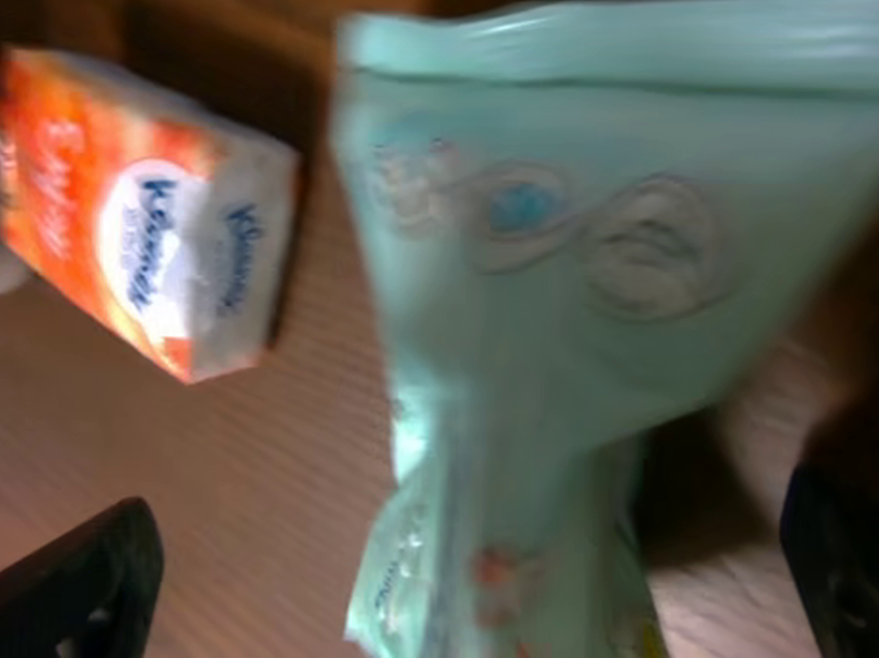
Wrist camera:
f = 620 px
With a horizontal ruler's zero at the left edge of the photo, which has the smaller reading, the pale green toilet tissue pack or the packet at (146, 188)?
The packet.
If you were moving the packet at (146, 188) instead, would you move it right or left, as the camera sees it, to put it dead centre?
Right.
Which way must the camera pan, right or left, for the pale green toilet tissue pack to arrive at the middle of the frame?
Right.
